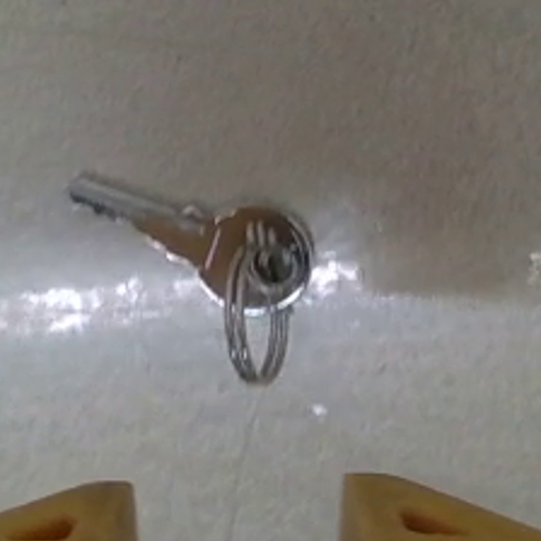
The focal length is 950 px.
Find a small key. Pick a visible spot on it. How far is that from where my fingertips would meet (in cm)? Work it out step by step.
Where the fingertips would meet: at (240, 520), depth ≈ 9.4 cm
Small key: at (194, 233), depth ≈ 11.5 cm
Ahead = object depth - fingertip depth = 11.5 - 9.4 = 2.1 cm
Right of the fingertips ≈ -0.5 cm
Down from the fingertips ≈ -2.7 cm
Total distance = √(ahead² + right² + down²) = √(2.1² + (-0.5)² + (-2.7)²) = 3.5 cm
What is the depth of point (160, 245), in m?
0.117
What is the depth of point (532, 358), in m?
0.115
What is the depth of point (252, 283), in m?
0.117
